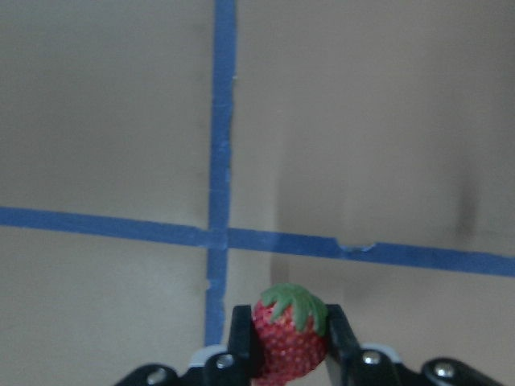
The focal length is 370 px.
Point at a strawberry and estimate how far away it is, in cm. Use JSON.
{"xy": [288, 315], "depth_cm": 13.3}
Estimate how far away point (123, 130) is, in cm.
16.9
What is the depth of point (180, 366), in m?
0.189
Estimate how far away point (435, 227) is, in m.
0.160
